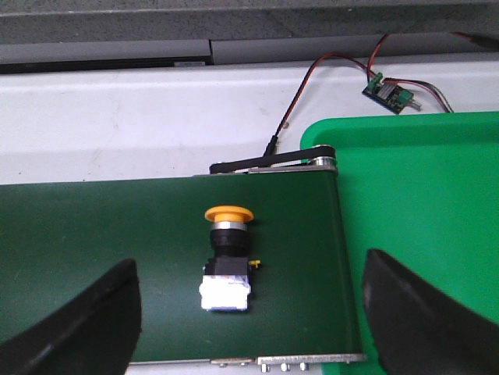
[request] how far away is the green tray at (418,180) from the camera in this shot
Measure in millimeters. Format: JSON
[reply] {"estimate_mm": 403}
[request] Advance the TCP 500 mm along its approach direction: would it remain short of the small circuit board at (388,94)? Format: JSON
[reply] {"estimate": false}
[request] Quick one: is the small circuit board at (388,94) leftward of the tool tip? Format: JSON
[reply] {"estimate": false}
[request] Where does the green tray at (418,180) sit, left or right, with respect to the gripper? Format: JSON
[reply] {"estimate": "right"}
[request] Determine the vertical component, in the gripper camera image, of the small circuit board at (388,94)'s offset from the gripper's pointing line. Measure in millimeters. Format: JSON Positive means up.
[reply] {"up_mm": 6}
